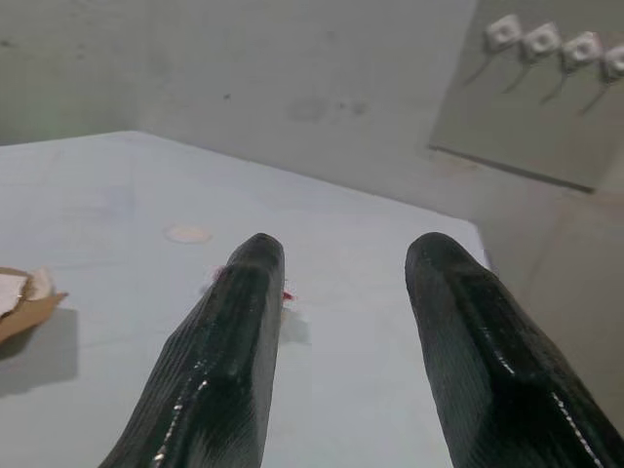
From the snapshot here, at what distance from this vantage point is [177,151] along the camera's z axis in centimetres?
87.5

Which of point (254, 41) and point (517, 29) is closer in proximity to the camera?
point (517, 29)

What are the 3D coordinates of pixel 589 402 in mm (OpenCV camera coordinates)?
(39, 24, 56)

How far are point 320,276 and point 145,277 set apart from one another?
0.609ft

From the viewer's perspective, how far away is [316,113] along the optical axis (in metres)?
0.876

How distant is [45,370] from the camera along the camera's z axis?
258mm

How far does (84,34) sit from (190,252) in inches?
29.91

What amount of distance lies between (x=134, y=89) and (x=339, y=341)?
0.832 meters

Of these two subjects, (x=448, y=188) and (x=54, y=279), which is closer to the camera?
(x=54, y=279)

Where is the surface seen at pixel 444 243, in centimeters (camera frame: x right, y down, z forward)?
(3.1, 0.3, 9.1)

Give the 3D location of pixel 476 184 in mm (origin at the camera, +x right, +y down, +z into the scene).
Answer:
(347, -98, 832)

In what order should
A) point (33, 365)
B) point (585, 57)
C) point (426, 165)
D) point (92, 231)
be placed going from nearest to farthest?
point (33, 365), point (92, 231), point (585, 57), point (426, 165)

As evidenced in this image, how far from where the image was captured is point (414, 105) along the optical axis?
824mm

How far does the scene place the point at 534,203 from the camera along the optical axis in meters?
0.818

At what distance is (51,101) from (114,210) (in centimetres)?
68.0

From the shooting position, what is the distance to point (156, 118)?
92.5 centimetres

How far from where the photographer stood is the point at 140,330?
31.0 centimetres

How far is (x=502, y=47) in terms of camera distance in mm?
690

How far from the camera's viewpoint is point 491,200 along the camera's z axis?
835 millimetres

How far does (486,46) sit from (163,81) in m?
0.680

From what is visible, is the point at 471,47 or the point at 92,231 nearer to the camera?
the point at 92,231

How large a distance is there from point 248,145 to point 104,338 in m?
0.677

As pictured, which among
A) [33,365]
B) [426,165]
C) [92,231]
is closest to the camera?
[33,365]
